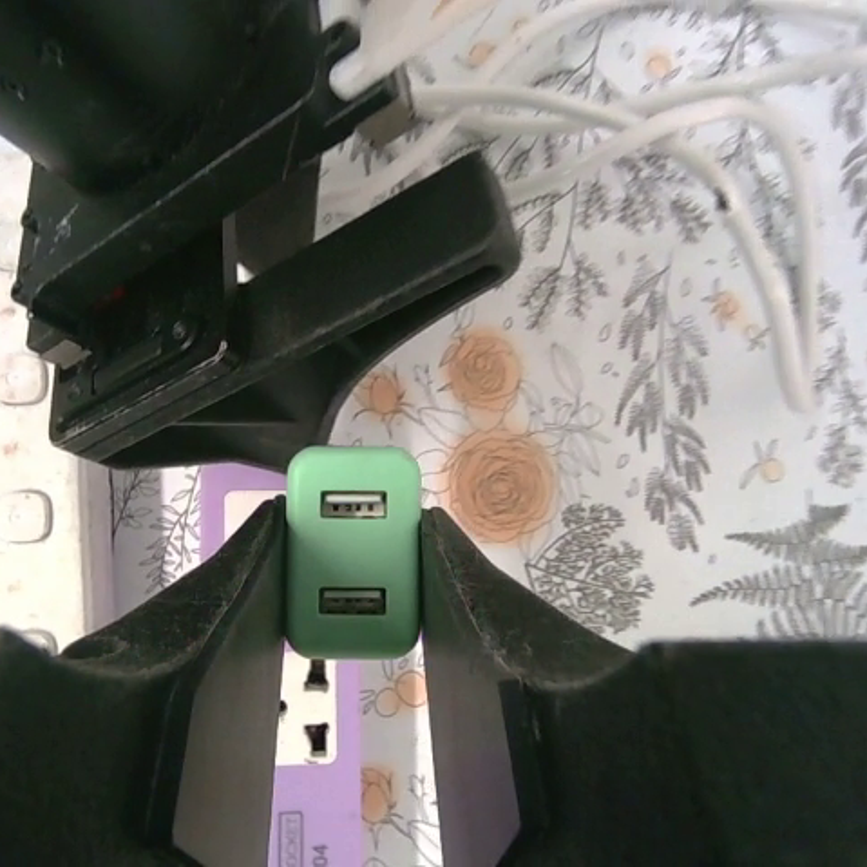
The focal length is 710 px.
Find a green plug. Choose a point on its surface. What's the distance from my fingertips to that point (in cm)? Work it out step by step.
Where the fingertips would meet: at (355, 521), depth ≈ 14.9 cm
Green plug: at (353, 551), depth ≈ 13.3 cm
Ahead = object depth − fingertip depth = 13.3 − 14.9 = -1.6 cm
Right of the fingertips ≈ 0.0 cm
Down from the fingertips ≈ 0.3 cm
Total distance = √(ahead² + right² + down²) = √((-1.6)² + 0.0² + 0.3²) = 1.6 cm
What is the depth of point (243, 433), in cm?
18.6
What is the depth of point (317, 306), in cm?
12.5
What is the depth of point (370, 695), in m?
0.247
